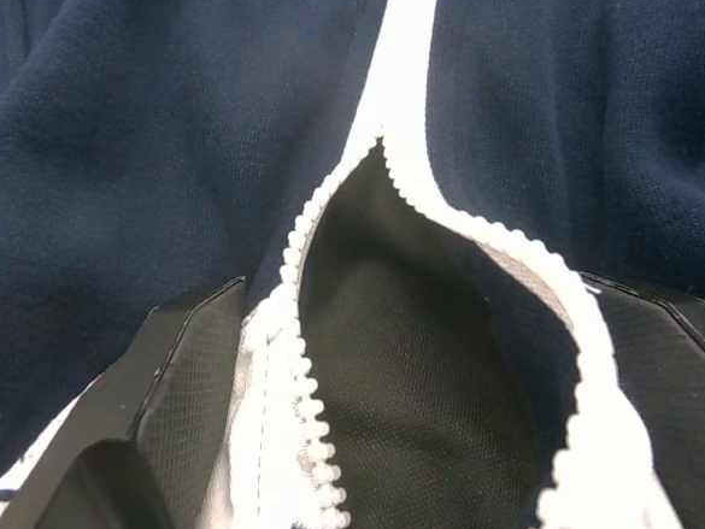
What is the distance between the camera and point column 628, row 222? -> about 0.089 meters
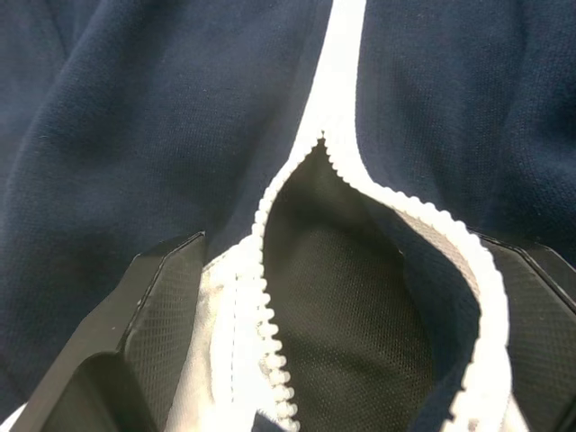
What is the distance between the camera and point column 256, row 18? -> about 0.110 meters
